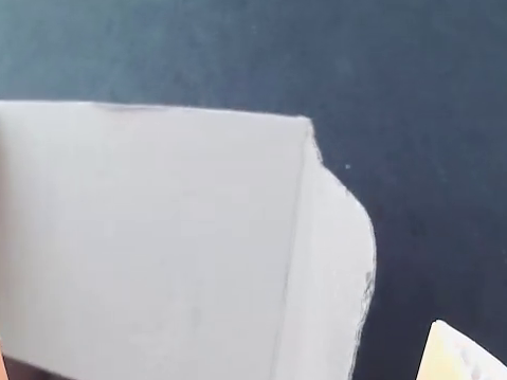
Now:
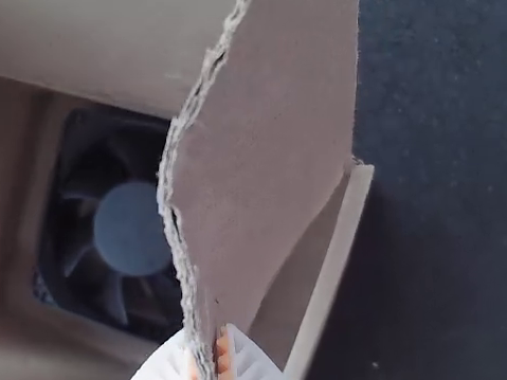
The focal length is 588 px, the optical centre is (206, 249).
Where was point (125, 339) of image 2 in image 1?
out of view
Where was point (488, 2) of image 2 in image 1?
[406, 251]
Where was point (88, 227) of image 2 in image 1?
out of view
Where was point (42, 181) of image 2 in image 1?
out of view
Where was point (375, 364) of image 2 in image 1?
out of view
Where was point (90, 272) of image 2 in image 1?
out of view
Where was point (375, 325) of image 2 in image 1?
out of view
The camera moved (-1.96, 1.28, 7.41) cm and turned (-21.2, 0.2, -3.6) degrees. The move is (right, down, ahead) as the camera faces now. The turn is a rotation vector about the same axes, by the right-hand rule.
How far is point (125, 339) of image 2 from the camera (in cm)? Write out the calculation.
Same point in image 1: out of view, so can't triangulate
Depth by eye ≈ 28.5 cm
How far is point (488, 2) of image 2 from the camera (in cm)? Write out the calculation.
Same point in image 1: (406, 251)
Lens distortion: too large to triangulate
Depth by eye ≈ 22.7 cm
